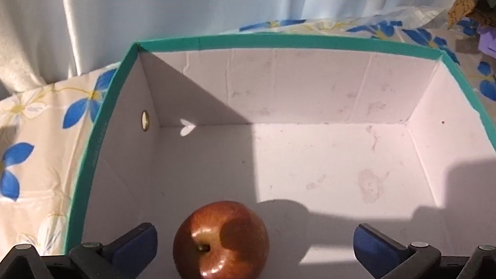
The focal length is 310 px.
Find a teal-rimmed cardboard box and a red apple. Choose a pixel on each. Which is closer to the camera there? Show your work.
Teal-rimmed cardboard box: at (286, 42), depth ≈ 24.5 cm
Red apple: at (221, 247), depth ≈ 18.9 cm
Compare the depths: 18.9 < 24.5
Closer: red apple
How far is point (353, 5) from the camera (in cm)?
45.4
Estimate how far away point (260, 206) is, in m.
0.268
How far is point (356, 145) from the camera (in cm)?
30.9
